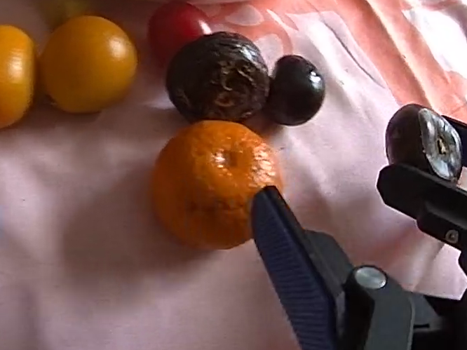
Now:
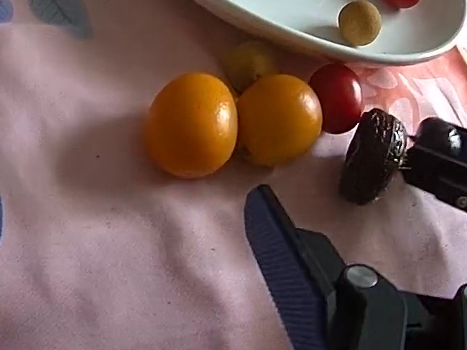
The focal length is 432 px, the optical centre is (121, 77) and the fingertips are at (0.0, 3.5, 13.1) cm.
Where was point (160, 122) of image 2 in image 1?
out of view
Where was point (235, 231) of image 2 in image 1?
[55, 181]
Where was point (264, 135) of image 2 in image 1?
[60, 79]
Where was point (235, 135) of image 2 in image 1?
[32, 83]
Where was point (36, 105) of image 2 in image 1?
out of view
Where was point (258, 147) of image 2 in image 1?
[59, 93]
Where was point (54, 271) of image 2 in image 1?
out of view
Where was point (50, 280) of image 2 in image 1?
out of view
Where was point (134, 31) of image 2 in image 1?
out of view
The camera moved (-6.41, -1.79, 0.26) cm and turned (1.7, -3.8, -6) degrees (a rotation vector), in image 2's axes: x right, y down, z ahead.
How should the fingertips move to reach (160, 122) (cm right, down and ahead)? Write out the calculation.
In image 1: out of view, so can't triangulate
Depth ≈ 15.0 cm
Right of the camera = (x - centre x) * depth / focal length = (160 - 121) * 15.0 / 432 = 1.4 cm
Down from the camera = (y - centre y) * depth / focal length = (122 - 77) * 15.0 / 432 = 1.6 cm
From the fingertips = (right, down, depth) - fingertips = (1.4, 1.6, 15.0) - (0.0, 3.5, 13.1) = (1.4, -1.9, 1.9) cm
Between the fingers? no
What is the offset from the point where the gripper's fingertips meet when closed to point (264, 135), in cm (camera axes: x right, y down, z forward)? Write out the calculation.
In image 1: (60, 79)
Lens distortion: small
With the camera's turn undone = (60, 79) rotated by (-1.7, 3.8, 6) degrees = (88, 87)
Parallax in x = 88 - 264 = -176 px
Pixels from centre = 88 - 121 = -33 px
Depth = (focal length * move right - pixels from centre * move ahead) / parallax = (432 * (-6.41) - (-33) * 0.26) / (-176) = (-2769.12 - (-8.58)) / (-176) = -2760.54 / (-176) = 15.7 cm
Right of the camera ≈ 5.4 cm
Down from the camera ≈ 2.2 cm
From the fingertips = (right, down, depth) - fingertips = (5.4, 2.2, 15.7) - (0.0, 3.5, 13.1) = (5.4, -1.3, 2.6) cm
Between the fingers? no
